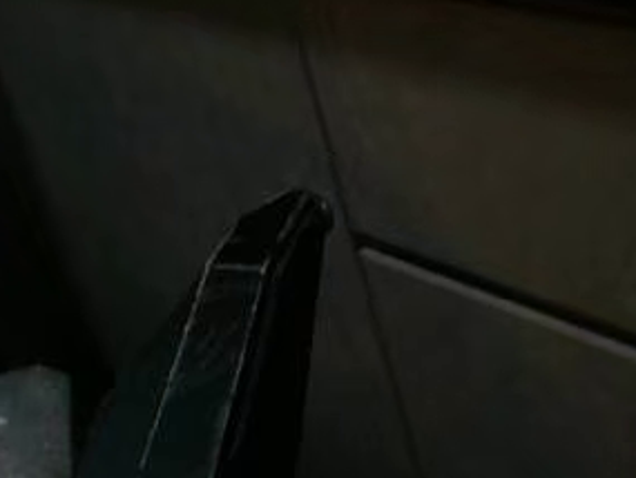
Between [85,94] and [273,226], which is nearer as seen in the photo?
[273,226]

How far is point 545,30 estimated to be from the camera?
357mm

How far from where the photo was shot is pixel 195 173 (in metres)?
0.632

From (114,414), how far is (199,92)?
503 millimetres

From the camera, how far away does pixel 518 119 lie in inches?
15.64

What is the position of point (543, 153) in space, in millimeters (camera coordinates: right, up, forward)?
(101, 39, 400)

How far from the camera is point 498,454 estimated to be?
58.7cm

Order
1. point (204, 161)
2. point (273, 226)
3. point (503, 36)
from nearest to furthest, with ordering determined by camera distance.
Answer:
point (273, 226)
point (503, 36)
point (204, 161)

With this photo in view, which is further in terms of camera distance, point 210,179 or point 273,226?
point 210,179

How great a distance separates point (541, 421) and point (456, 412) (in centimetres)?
7.1

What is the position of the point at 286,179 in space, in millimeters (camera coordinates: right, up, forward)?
(-18, 37, 560)

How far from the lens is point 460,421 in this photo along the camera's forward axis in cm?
59.4

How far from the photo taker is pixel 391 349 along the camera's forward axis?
1.958ft

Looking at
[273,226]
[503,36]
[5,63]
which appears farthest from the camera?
[5,63]

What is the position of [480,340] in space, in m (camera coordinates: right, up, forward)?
(0.093, -0.057, 0.523)

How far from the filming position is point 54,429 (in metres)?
0.762

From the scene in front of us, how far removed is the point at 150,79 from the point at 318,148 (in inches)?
5.57

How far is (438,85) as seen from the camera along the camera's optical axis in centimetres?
42.1

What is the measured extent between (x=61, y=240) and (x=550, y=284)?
1.865ft

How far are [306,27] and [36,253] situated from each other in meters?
0.554

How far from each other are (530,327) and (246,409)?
428mm

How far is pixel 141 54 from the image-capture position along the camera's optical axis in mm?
587

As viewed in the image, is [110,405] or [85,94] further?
[85,94]
